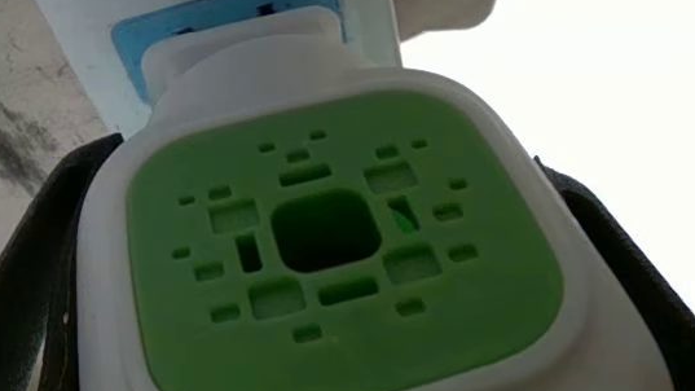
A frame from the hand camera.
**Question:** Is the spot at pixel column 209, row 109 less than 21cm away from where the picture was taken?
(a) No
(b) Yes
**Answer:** b

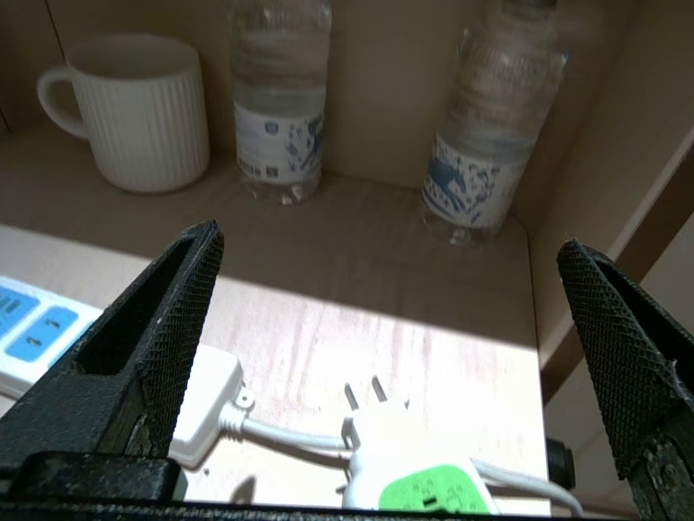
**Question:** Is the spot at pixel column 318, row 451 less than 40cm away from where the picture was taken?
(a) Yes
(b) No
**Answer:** a

